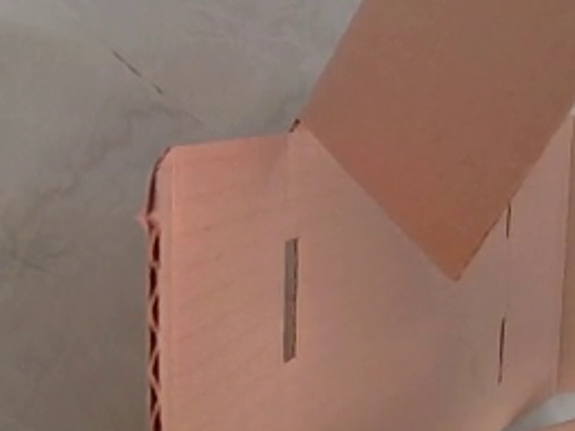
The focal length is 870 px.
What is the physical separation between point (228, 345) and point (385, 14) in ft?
0.173

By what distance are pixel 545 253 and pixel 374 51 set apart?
168 mm

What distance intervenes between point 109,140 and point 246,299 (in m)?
0.112

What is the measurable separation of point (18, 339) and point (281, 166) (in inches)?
3.32

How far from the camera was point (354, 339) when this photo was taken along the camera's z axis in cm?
15.5

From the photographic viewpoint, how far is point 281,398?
130 millimetres

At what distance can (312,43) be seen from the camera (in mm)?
296

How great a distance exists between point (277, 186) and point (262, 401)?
0.031 meters

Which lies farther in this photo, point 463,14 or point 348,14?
point 348,14

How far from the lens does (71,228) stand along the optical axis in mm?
200

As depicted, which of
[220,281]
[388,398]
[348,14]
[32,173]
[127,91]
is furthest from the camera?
[348,14]

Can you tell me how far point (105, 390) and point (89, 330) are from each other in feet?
0.046

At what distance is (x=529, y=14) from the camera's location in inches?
4.67

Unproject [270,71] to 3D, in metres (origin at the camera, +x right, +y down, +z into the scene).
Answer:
(-0.006, -0.045, 0.275)

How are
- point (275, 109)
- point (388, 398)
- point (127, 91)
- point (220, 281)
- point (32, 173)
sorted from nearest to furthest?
point (220, 281) < point (388, 398) < point (32, 173) < point (127, 91) < point (275, 109)

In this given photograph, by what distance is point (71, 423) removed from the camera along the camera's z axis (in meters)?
0.183

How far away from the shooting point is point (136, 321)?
0.204m

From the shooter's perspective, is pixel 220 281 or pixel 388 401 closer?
pixel 220 281

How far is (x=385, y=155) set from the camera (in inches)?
4.96

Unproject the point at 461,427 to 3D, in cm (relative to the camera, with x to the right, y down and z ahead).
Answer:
(4.2, 5.2, 21.7)

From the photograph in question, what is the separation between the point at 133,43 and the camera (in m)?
0.236

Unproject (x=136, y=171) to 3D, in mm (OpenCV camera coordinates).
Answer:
(-39, -11, 221)

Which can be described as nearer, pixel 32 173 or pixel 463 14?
pixel 463 14
